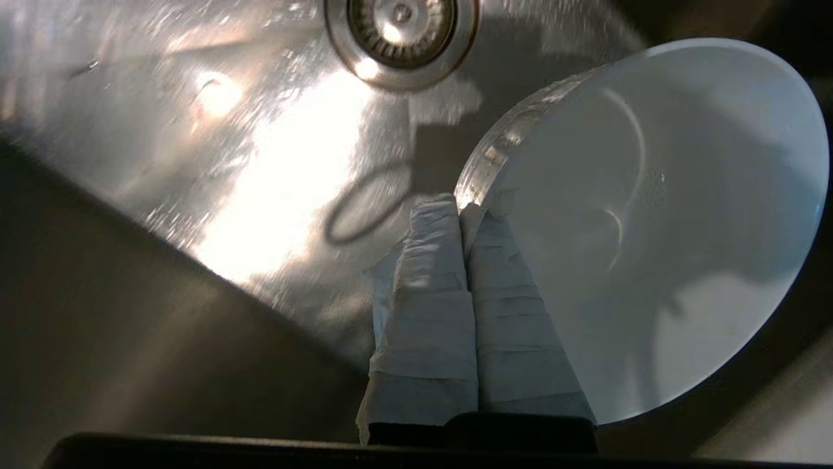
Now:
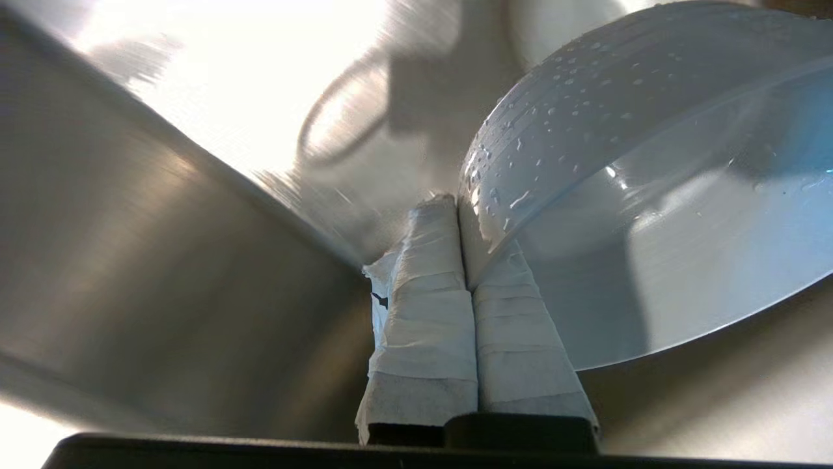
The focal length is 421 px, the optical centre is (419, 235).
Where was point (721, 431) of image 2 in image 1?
out of view
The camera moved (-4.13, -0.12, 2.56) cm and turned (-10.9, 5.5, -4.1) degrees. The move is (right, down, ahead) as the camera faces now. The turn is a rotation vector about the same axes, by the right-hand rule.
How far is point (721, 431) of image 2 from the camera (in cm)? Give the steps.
Same point in image 1: out of view, so can't triangulate
Depth by eye ≈ 21.7 cm
